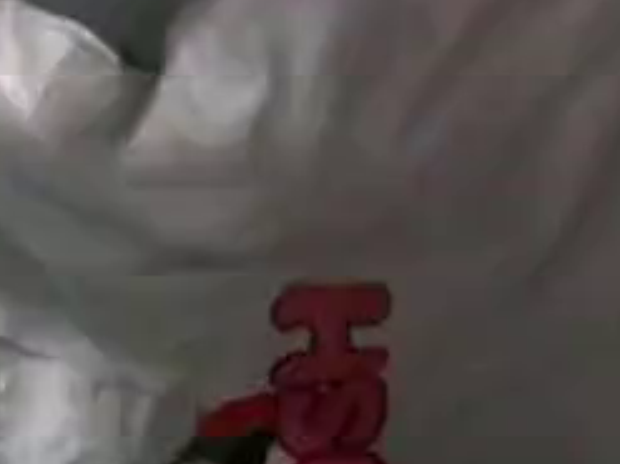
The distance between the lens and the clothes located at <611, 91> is 241 millimetres.
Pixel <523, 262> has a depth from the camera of 244 millimetres.
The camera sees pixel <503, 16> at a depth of 240 millimetres.
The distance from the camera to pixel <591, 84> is 241 millimetres.
